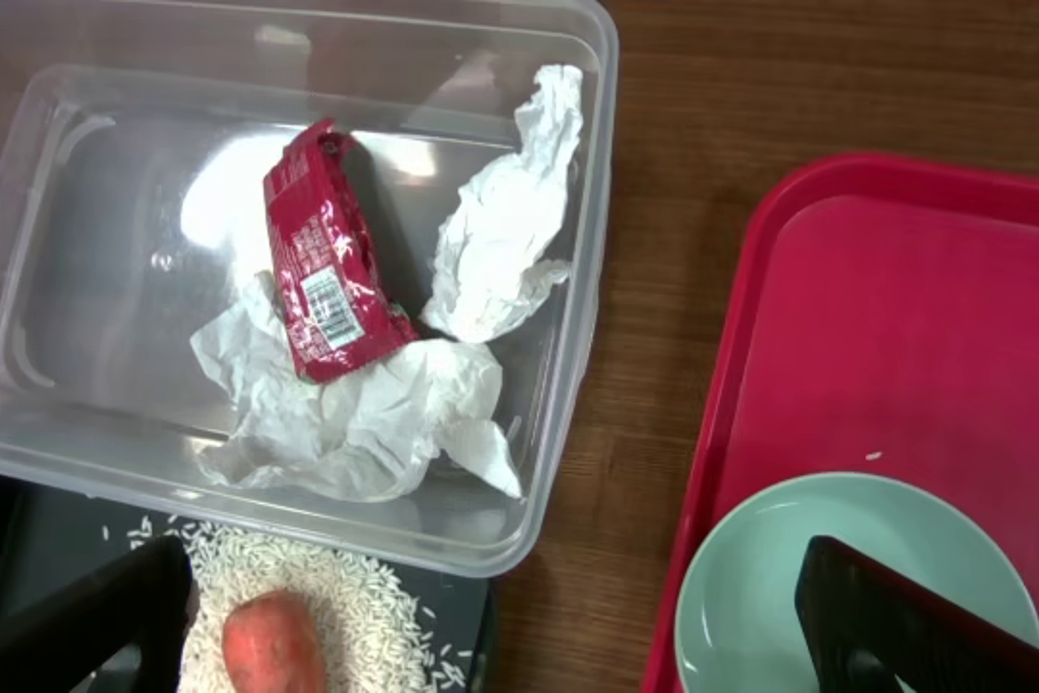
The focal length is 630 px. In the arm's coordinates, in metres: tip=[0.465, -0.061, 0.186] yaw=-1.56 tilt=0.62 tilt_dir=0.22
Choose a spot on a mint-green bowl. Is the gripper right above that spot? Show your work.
Mint-green bowl: pixel (741, 651)
Spot straight below the gripper: (540, 509)
Offset right in the image: about 0.076 m
Offset up in the image: about -0.068 m
Image right, in the arm's axes = (cos(yaw), sin(yaw)) = (cos(-1.56), sin(-1.56)) = (0.011, -1.000)
Image up, in the arm's axes = (-sin(yaw), cos(yaw)) = (1.000, 0.011)
Move = offset right * image right + offset up * image up = 0.076 * (0.011, -1.000) + (-0.068) * (1.000, 0.011) = (-0.067, -0.077) m
Goal = tip + move = (0.465, -0.061) + (-0.067, -0.077) = (0.398, -0.138) m
Distance to move = sqrt((-0.067)^2 + (-0.077)^2) = 0.102 m
Lined up (within 0.02 m)? 0.102 >= 0.02, so no
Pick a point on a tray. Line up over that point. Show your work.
Tray: pixel (916, 366)
Spot straight below the gripper: (540, 509)
Offset right in the image: about 0.153 m
Offset up in the image: about 0.051 m
Image right, in the arm's axes = (cos(yaw), sin(yaw)) = (cos(-1.56), sin(-1.56)) = (0.011, -1.000)
Image up, in the arm's axes = (-sin(yaw), cos(yaw)) = (1.000, 0.011)
Move = offset right * image right + offset up * image up = 0.153 * (0.011, -1.000) + 0.051 * (1.000, 0.011) = (0.053, -0.152) m
Goal = tip + move = (0.465, -0.061) + (0.053, -0.152) = (0.518, -0.213) m
Distance to move = sqrt(0.053^2 + (-0.152)^2) = 0.161 m
Lined up before the move (within 0.02 m)? 0.161 >= 0.02, so no
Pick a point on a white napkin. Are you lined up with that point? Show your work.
White napkin: pixel (489, 280)
Spot straight below the gripper: (540, 509)
Offset right in the image: about -0.025 m
Offset up in the image: about 0.084 m
Image right, in the arm's axes = (cos(yaw), sin(yaw)) = (cos(-1.56), sin(-1.56)) = (0.011, -1.000)
Image up, in the arm's axes = (-sin(yaw), cos(yaw)) = (1.000, 0.011)
Move = offset right * image right + offset up * image up = -0.025 * (0.011, -1.000) + 0.084 * (1.000, 0.011) = (0.084, 0.026) m
Goal = tip + move = (0.465, -0.061) + (0.084, 0.026) = (0.549, -0.035) m
Distance to move = sqrt(0.084^2 + 0.026^2) = 0.088 m
Lined up (within 0.02 m)? 0.088 >= 0.02, so no
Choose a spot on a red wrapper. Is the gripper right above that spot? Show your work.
Red wrapper: pixel (349, 328)
Spot straight below the gripper: (540, 509)
Offset right in the image: about -0.085 m
Offset up in the image: about 0.066 m
Image right, in the arm's axes = (cos(yaw), sin(yaw)) = (cos(-1.56), sin(-1.56)) = (0.011, -1.000)
Image up, in the arm's axes = (-sin(yaw), cos(yaw)) = (1.000, 0.011)
Move = offset right * image right + offset up * image up = -0.085 * (0.011, -1.000) + 0.066 * (1.000, 0.011) = (0.065, 0.086) m
Goal = tip + move = (0.465, -0.061) + (0.065, 0.086) = (0.530, 0.025) m
Distance to move = sqrt(0.065^2 + 0.086^2) = 0.108 m
Lined up (within 0.02 m)? 0.108 >= 0.02, so no
